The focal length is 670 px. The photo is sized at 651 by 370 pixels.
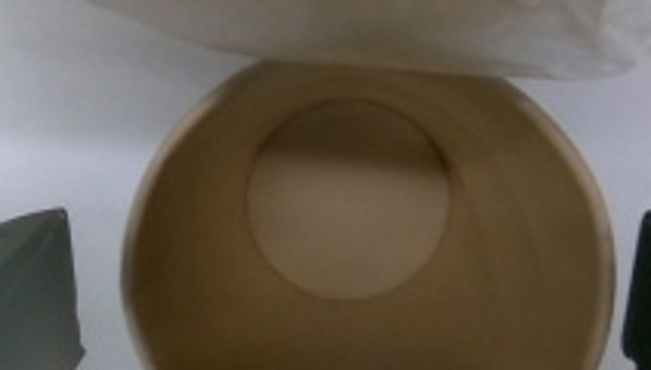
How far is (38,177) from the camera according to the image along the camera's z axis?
17.6 centimetres

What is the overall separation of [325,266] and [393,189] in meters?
0.027

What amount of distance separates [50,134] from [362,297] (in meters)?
0.094

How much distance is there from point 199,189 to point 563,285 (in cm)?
6.0

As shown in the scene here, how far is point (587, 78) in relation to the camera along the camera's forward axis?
0.173 metres

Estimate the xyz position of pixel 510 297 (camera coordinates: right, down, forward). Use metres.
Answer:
(0.037, 0.023, 0.135)

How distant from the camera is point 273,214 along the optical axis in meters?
0.177

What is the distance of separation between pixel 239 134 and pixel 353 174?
0.044 metres

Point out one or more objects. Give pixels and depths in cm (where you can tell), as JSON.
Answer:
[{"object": "white liner", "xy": [331, 1]}, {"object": "tan paper cup", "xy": [371, 294], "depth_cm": 17.9}]

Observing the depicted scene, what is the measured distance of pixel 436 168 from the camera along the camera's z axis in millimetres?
176

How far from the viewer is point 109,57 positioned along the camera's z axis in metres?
0.172

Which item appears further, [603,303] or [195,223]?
[195,223]

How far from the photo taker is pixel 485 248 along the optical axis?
154mm

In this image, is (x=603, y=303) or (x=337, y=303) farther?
(x=337, y=303)

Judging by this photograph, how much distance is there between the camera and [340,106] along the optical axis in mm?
174

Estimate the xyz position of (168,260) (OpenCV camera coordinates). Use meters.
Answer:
(-0.027, 0.013, 0.115)

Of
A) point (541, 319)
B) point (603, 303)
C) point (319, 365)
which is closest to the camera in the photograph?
point (603, 303)

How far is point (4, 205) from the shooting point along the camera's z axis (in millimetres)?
177
